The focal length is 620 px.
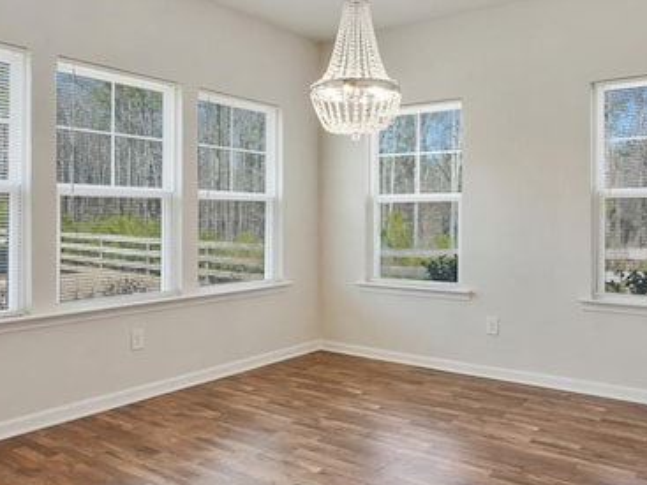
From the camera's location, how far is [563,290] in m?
4.29

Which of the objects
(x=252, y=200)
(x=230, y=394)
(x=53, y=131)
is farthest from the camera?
(x=252, y=200)

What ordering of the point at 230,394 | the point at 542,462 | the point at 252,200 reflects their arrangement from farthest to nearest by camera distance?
the point at 252,200 > the point at 230,394 > the point at 542,462

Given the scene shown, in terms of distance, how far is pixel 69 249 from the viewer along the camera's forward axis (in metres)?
3.78

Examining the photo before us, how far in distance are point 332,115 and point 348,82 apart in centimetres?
21

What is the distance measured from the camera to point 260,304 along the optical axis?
5033mm

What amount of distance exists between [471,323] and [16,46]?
139 inches

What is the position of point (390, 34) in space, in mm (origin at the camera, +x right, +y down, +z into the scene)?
(562, -1743, 5044)

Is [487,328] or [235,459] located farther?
[487,328]

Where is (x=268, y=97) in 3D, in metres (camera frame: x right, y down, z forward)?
(-0.44, -1.19, 5.00)

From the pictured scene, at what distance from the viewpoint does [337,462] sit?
308cm

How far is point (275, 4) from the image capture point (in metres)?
4.50

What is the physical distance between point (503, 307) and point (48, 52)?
347 centimetres

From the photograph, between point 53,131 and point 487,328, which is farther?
point 487,328

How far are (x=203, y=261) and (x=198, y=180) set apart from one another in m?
0.60

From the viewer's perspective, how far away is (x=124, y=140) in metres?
4.06

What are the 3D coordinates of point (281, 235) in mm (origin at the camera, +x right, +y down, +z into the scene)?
(-353, -66, 5226)

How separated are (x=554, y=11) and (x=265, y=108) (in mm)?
2347

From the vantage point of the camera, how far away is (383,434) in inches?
136

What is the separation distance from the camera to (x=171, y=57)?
422 cm

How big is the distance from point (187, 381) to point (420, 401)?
5.36ft

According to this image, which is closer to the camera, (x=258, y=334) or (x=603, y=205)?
(x=603, y=205)

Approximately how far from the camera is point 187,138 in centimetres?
438
